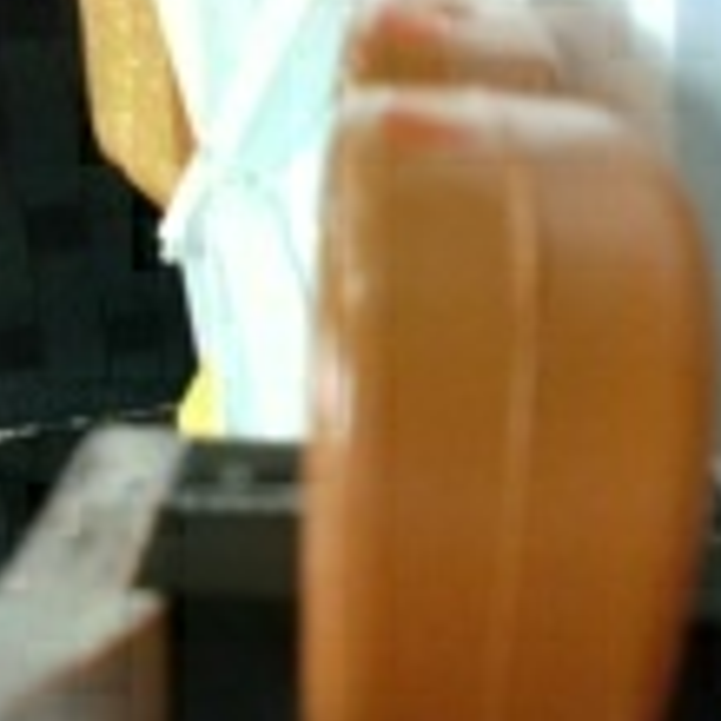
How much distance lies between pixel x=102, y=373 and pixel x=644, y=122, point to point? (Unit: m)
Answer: 0.626
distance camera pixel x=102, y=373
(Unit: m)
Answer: 0.665
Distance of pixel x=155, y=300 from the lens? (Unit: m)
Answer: 0.656
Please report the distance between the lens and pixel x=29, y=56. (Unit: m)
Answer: 0.586
